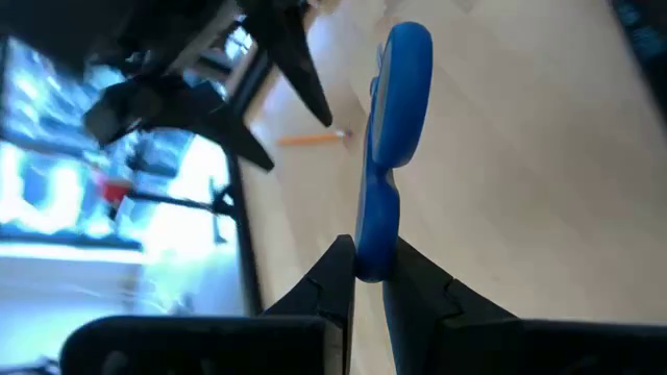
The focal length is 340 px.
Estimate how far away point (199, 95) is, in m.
0.212
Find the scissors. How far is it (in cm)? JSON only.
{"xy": [388, 156], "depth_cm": 8.5}
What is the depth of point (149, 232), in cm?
439.9
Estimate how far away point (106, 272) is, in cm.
416.7
